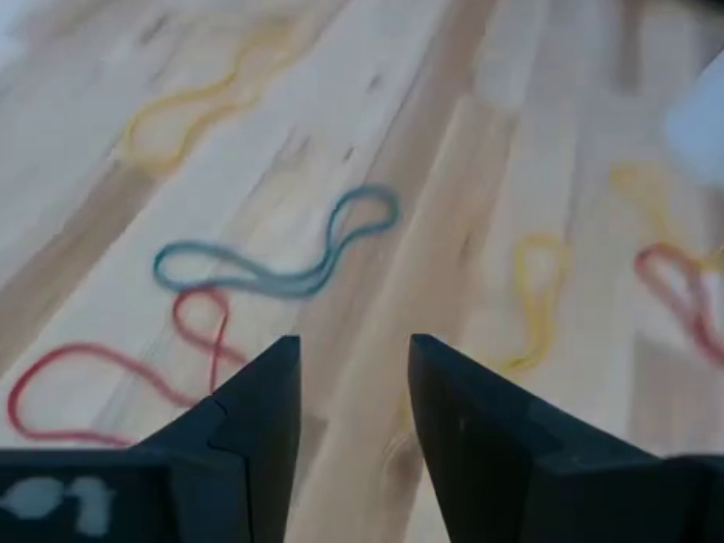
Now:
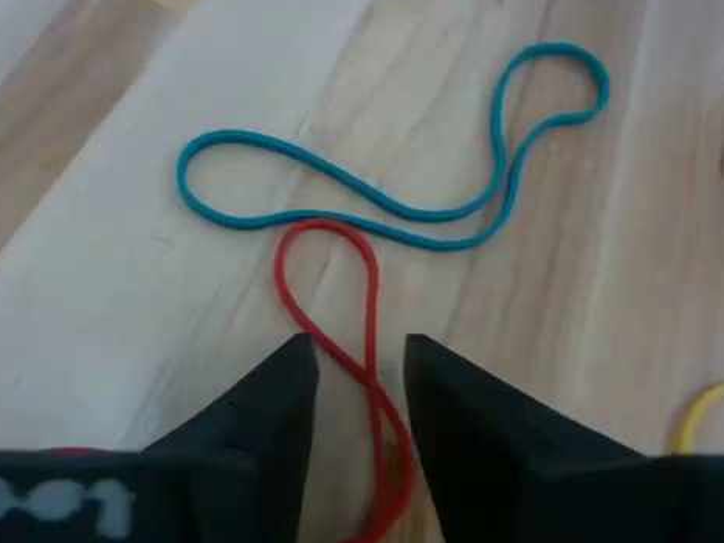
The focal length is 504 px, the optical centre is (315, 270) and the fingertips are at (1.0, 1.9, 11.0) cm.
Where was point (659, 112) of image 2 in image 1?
[429, 224]
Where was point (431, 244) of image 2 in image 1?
[284, 294]
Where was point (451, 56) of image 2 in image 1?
[310, 196]
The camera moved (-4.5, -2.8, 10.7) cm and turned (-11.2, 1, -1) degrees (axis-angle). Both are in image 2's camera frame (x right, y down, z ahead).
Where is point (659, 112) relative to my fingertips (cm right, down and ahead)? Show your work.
Same point in image 1: (429, 224)
Lens distortion: small
Without the rotation = (429, 224) rotated by (11.2, -1, 1) degrees = (426, 124)
Disparity in x = 426 − 659 = -233 px
Pixels from centre = 426 − 315 = 111 px
Depth = (focal length × move right − pixels from centre × move ahead) / disparity = (504 × (-4.5) − 111 × 10.7) / (-233) = (-2268 − 1187.7) / (-233) = -3455.7 / (-233) = 14.8 cm
Right of the camera ≈ 10.3 cm
Down from the camera ≈ -4.7 cm
Offset = (right, down, depth) − fingertips = (10.3, -4.7, 14.8) − (1.0, 1.9, 11.0) = (9.3, -6.6, 3.8) cm
Between the fingers? no
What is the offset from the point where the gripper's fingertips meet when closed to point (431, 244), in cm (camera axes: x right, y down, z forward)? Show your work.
Same point in image 1: (284, 294)
Lens distortion: small
Without the rotation = (284, 294) rotated by (11.2, -1, 1) degrees = (275, 194)
Disparity in x = 275 − 431 = -156 px
Pixels from centre = 275 − 315 = -40 px
Depth = (focal length × move right − pixels from centre × move ahead) / disparity = (504 × (-4.5) − (-40) × 10.7) / (-156) = (-2268 − (-428)) / (-156) = -1840 / (-156) = 11.8 cm
Right of the camera = (x − centre x) × depth / focal length = (431 − 315) × 11.8 / 504 = 2.7 cm
Down from the camera = (y − centre y) × depth / focal length = (244 − 270) × 11.8 / 504 = -0.6 cm
Offset = (right, down, depth) − fingertips = (2.7, -0.6, 11.8) − (1.0, 1.9, 11.0) = (1.7, -2.5, 0.8) cm
Between the fingers? no
